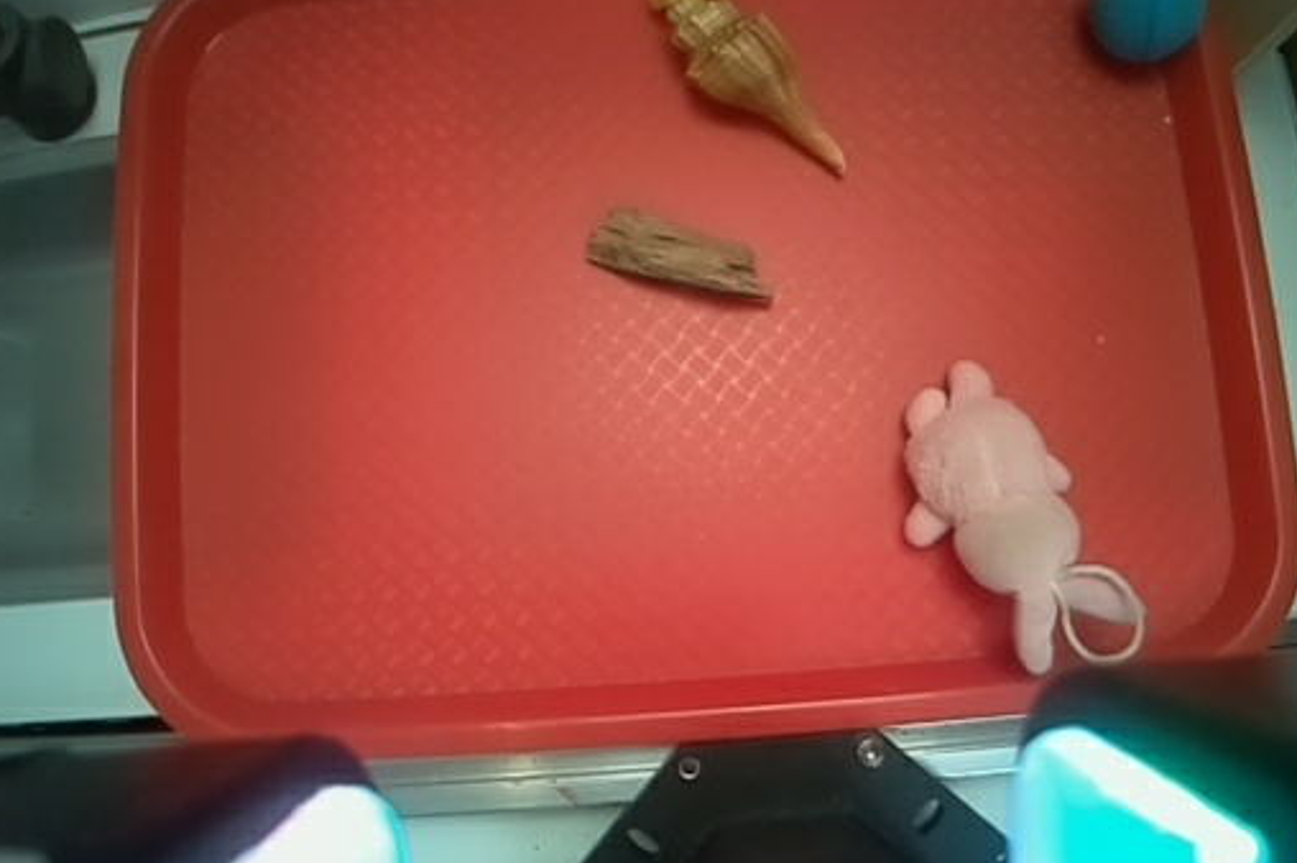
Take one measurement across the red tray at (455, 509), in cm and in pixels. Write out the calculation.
Real size: about 43.3 cm
Opposite edges: (116, 361), (1267, 278)
Size in pixels = sqrt((1267 - 116)^2 + (361 - 278)^2) = 1154 px
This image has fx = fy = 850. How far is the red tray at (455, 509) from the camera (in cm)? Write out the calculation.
Distance = focal length * real size / size in pixels = 850 * 43.3 / 1154 = 31.9 cm
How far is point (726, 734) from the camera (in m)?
0.290
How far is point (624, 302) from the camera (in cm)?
32.0
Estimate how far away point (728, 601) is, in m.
0.311
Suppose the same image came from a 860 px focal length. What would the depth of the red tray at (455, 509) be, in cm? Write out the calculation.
Distance = focal length * real size / size in pixels = 860 * 43.3 / 1154 = 32.3 cm
